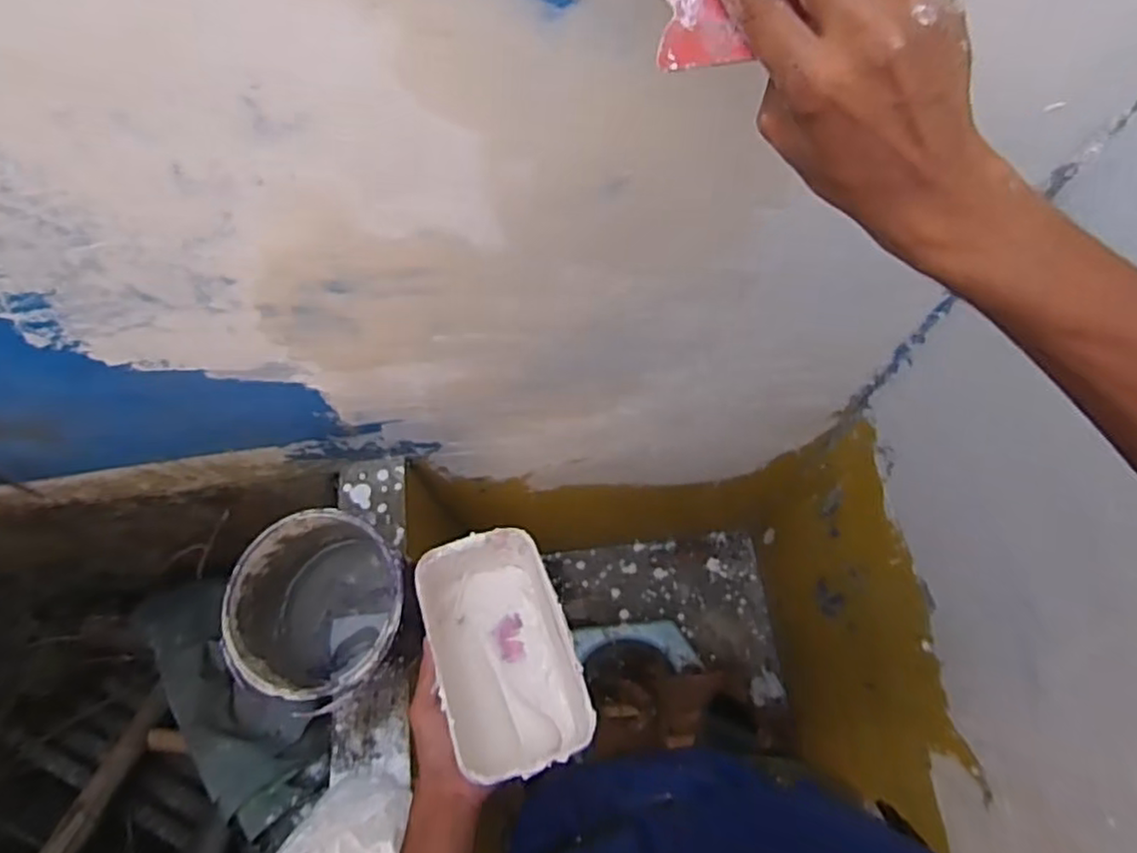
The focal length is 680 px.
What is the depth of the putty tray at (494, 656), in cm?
58.8
